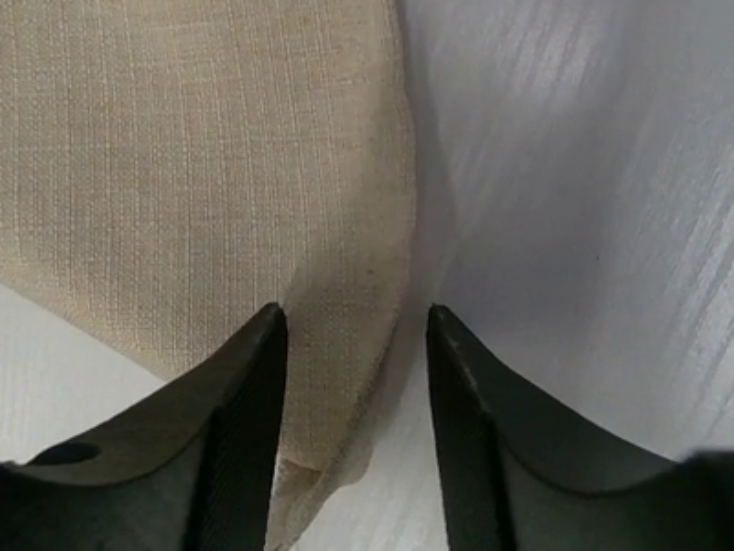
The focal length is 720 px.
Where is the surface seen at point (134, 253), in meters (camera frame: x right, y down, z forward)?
(-0.053, -0.005, 0.162)

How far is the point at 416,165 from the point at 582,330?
4.6 cm

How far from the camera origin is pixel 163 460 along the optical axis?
7.2cm

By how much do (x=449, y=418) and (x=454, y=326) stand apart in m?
0.020

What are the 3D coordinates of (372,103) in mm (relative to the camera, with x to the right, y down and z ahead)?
(1, -34, 140)

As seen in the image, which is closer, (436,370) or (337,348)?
(436,370)

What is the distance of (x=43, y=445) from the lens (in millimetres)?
206

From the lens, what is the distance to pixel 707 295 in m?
0.132

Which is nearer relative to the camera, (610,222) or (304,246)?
(610,222)

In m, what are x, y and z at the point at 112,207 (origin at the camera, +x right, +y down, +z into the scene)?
(-0.057, -0.015, 0.161)

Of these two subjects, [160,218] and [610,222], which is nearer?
[610,222]

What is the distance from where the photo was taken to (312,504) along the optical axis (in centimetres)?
16.7

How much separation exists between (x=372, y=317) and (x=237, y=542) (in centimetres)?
6.4

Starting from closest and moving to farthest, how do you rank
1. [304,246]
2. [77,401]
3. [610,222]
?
1. [610,222]
2. [304,246]
3. [77,401]

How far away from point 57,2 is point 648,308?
140mm

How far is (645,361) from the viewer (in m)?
0.140

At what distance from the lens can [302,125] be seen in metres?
0.146

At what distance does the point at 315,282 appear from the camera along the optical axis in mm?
156

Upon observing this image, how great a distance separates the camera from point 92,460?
0.072m

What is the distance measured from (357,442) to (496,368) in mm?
63

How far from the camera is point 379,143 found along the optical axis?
142 mm

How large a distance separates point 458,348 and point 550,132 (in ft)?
0.146

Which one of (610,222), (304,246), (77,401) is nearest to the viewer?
(610,222)
